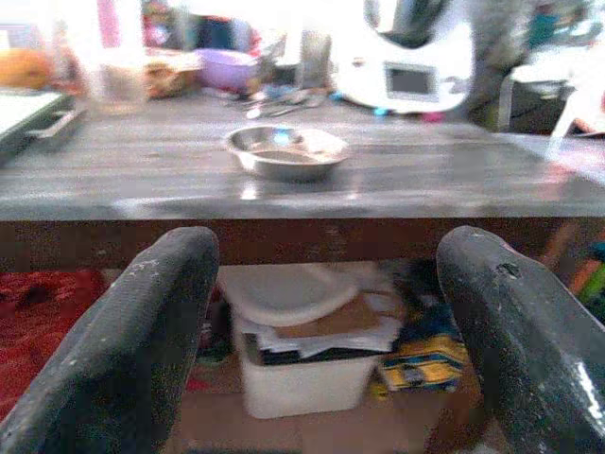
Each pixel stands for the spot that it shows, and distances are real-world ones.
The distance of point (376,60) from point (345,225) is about 20.0 inches.
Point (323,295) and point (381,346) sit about 6.8 inches from each other.
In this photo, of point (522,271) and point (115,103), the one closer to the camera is point (522,271).
